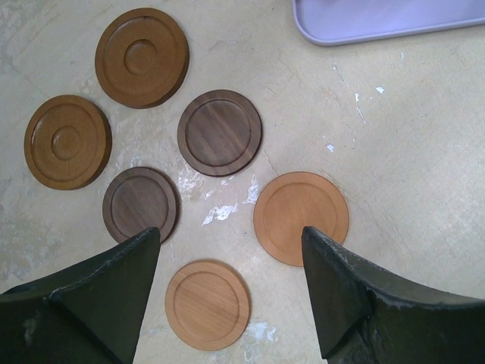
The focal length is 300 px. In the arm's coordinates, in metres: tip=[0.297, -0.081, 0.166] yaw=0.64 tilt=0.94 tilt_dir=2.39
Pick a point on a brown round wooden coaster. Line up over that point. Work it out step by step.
Brown round wooden coaster: at (220, 134)
Where the gripper would land: (271, 222)
Gap right in the image ~ -0.051 m
Gap up in the image ~ 0.089 m
Image right, in the arm's axes = (cos(yaw), sin(yaw)) = (cos(0.64), sin(0.64)) = (0.802, 0.597)
Image up, in the arm's axes = (-sin(yaw), cos(yaw)) = (-0.597, 0.802)
Move = gap right * image right + gap up * image up = -0.051 * (0.802, 0.597) + 0.089 * (-0.597, 0.802) = (-0.094, 0.041) m
Goal = tip + move = (0.297, -0.081) + (-0.094, 0.041) = (0.203, -0.040) m
Length of the move = sqrt((-0.094)**2 + 0.041**2) = 0.103 m
Lined up before the move (within 0.02 m)? 0.103 >= 0.02, so no
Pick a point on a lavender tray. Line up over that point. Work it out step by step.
Lavender tray: at (327, 22)
Where the gripper would land: (271, 222)
Gap right in the image ~ 0.058 m
Gap up in the image ~ 0.196 m
Image right, in the arm's axes = (cos(yaw), sin(yaw)) = (cos(0.64), sin(0.64)) = (0.802, 0.597)
Image up, in the arm's axes = (-sin(yaw), cos(yaw)) = (-0.597, 0.802)
Move = gap right * image right + gap up * image up = 0.058 * (0.802, 0.597) + 0.196 * (-0.597, 0.802) = (-0.070, 0.192) m
Goal = tip + move = (0.297, -0.081) + (-0.070, 0.192) = (0.227, 0.111) m
Length of the move = sqrt((-0.070)**2 + 0.192**2) = 0.204 m
Lined up before the move (within 0.02 m)? 0.204 >= 0.02, so no
